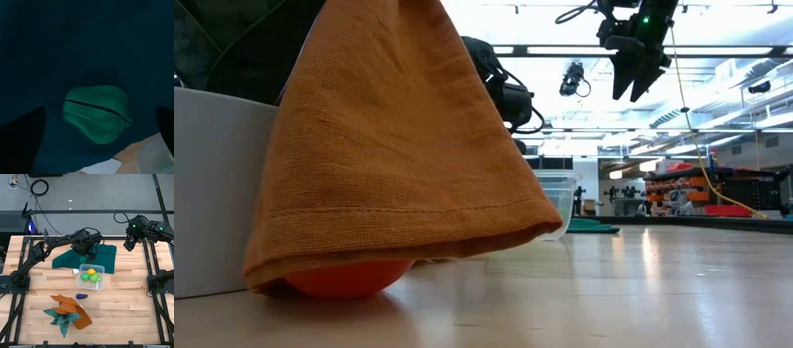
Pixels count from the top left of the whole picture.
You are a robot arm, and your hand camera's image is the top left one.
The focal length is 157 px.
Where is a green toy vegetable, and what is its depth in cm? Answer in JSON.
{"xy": [96, 115], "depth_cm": 11.7}
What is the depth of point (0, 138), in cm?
6.4
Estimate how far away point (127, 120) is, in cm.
12.5
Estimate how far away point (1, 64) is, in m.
0.117
